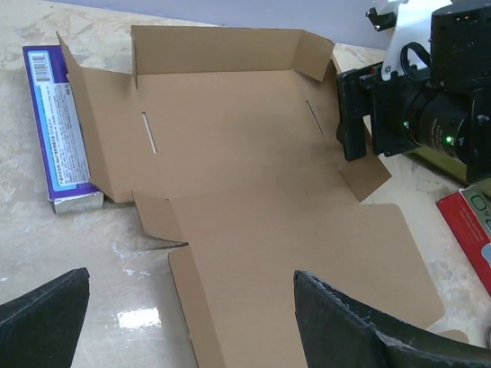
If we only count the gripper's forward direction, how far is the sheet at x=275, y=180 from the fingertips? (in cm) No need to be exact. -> about 26 cm
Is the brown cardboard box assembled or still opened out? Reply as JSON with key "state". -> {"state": "opened out"}
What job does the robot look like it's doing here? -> It seems to be folding a flat cardboard blank into a box.
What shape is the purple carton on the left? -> It's a long, narrow rectangular box.
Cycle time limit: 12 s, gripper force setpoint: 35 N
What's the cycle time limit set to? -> The cycle time limit is 12 s.
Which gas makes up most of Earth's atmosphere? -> Nitrogen makes up most of Earth's atmosphere.
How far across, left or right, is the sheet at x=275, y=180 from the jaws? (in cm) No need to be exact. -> 10 cm right
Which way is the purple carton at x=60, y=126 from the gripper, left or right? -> left
